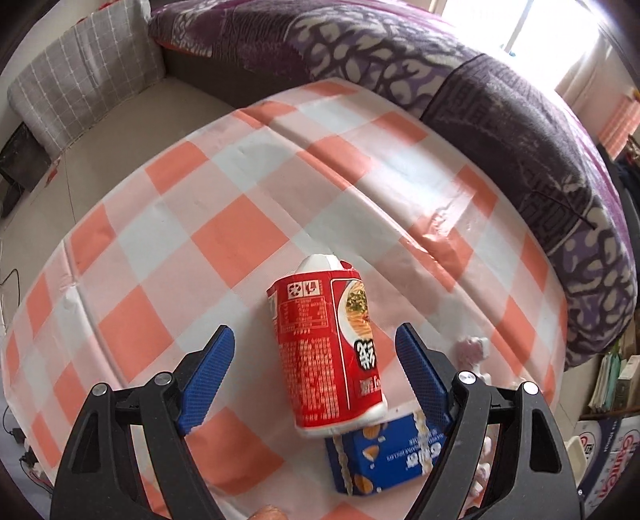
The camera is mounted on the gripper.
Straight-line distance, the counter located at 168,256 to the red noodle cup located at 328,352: 13.9 cm.
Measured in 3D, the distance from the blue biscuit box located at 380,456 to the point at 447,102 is 37.1 cm.
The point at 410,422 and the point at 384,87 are 38.3 cm apart.
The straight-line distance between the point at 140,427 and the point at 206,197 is 19.3 cm.
